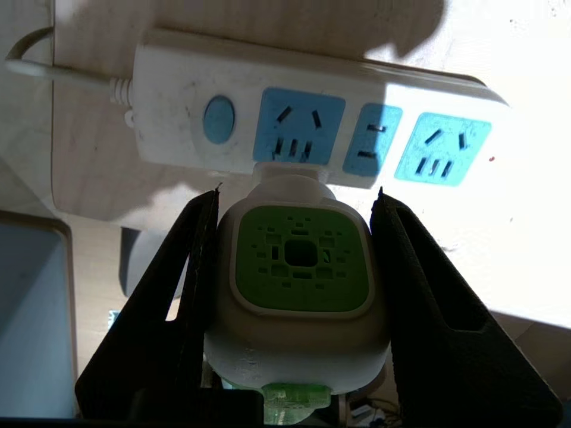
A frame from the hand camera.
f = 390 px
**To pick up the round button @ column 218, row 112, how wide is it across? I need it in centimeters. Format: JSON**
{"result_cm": 1.3}

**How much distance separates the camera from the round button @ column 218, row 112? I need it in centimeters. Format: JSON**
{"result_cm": 15.5}

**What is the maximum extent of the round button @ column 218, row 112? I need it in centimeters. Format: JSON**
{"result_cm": 2.0}

